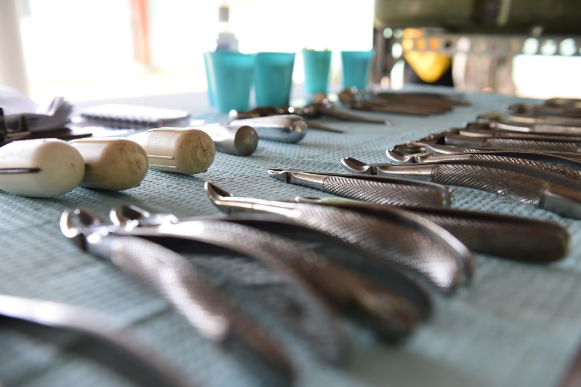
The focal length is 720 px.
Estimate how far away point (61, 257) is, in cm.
32.8
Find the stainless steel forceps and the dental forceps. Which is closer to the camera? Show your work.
Stainless steel forceps: pixel (483, 229), depth ≈ 32.2 cm
Dental forceps: pixel (306, 266), depth ≈ 28.4 cm
Comparison: 28.4 < 32.2
Closer to the camera: dental forceps
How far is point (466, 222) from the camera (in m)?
0.323
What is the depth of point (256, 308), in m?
0.297
